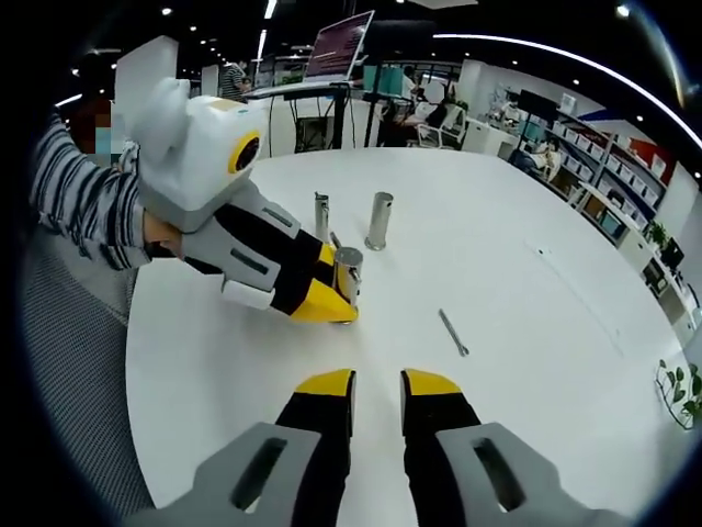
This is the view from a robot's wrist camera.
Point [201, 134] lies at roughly 7 cm from the camera.
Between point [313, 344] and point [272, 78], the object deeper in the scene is point [272, 78].
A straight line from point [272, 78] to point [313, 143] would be 220 cm long.
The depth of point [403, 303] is 22 cm.
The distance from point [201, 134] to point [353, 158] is 45 cm.
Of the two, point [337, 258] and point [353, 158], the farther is point [353, 158].
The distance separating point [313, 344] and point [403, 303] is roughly 9 cm.
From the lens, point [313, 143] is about 216 cm away.
